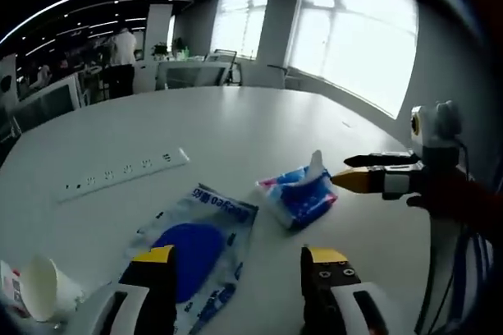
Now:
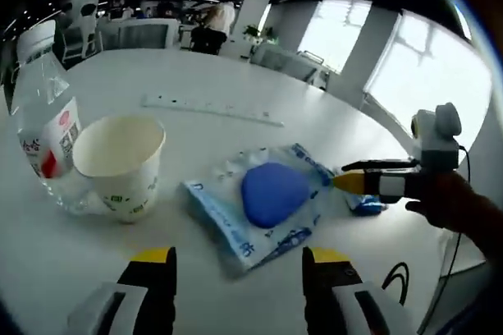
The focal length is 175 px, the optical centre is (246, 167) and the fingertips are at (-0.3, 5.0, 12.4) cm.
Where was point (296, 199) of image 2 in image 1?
[211, 256]
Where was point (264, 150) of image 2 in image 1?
[161, 216]
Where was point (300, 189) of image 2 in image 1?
[213, 241]
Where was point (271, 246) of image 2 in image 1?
[191, 322]
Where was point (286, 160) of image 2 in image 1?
[190, 214]
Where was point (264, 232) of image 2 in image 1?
[183, 307]
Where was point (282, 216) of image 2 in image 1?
[199, 282]
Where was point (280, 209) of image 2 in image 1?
[195, 275]
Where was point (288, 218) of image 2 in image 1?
[206, 282]
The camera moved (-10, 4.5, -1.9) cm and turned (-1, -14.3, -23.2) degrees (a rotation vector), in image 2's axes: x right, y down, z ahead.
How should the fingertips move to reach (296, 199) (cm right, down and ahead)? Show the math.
Match in image 1: (211, 256)
Lens distortion: too large to triangulate
Estimated depth ~ 21.0 cm
Right of the camera ~ 6.2 cm
Down from the camera ~ 4.1 cm
Offset = (right, down, depth) - fingertips = (6.2, 4.1, 21.0) - (-0.3, 5.0, 12.4) = (6.5, -0.9, 8.6) cm
Is that point where the fingertips would close? no
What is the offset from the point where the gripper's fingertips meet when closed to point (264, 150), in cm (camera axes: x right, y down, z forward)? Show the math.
Match in image 1: (161, 216)
Lens distortion: too large to triangulate
Estimated depth ~ 26.8 cm
Right of the camera = (x - centre x) * depth / focal length = (264 - 246) * 26.8 / 175 = 2.8 cm
Down from the camera = (y - centre y) * depth / focal length = (150 - 167) * 26.8 / 175 = -2.6 cm
Offset = (right, down, depth) - fingertips = (2.8, -2.6, 26.8) - (-0.3, 5.0, 12.4) = (3.1, -7.6, 14.4) cm
Is that point where the fingertips would close? no
